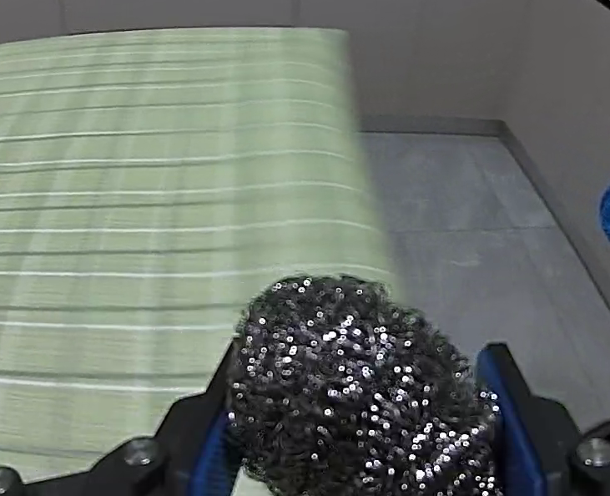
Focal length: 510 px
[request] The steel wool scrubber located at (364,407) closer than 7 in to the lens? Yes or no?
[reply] yes
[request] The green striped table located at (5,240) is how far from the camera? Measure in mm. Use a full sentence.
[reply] Relative to the camera, the green striped table located at (5,240) sits at a depth of 263 mm.
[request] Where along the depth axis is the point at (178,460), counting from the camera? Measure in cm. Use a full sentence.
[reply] The estimated depth of the point at (178,460) from the camera is 7.5 cm.
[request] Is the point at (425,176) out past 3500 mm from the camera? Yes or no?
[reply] no
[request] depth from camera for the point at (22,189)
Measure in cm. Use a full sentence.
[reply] The range from the camera to the point at (22,189) is 29.4 cm.
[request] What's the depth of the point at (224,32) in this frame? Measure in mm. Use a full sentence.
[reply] The camera is separated from the point at (224,32) by 467 mm.
